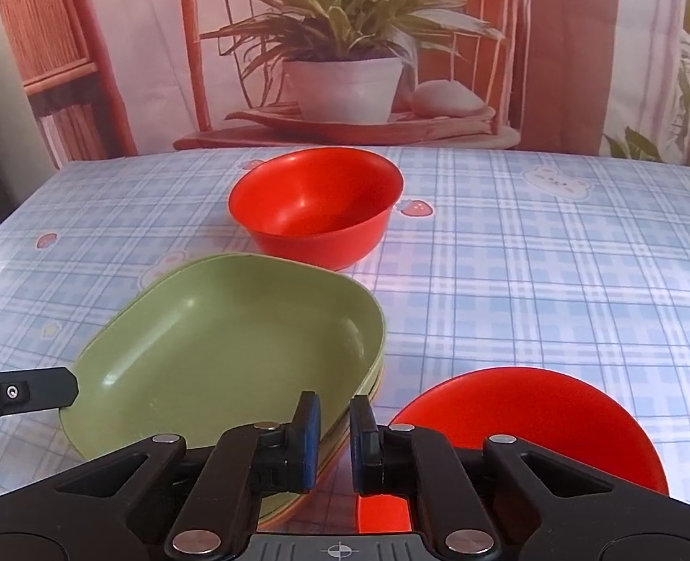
the point at (642, 431) camera range ... 14.9 centimetres.
the point at (523, 159) camera range ... 42.6 centimetres.
the point at (356, 185) camera range ... 34.4 centimetres.
the point at (333, 180) camera range ... 35.0 centimetres.
the point at (238, 123) camera range ... 59.3 centimetres.
the point at (316, 182) camera range ... 35.1 centimetres.
the point at (523, 159) → the point at (642, 431) length ... 33.6 centimetres.
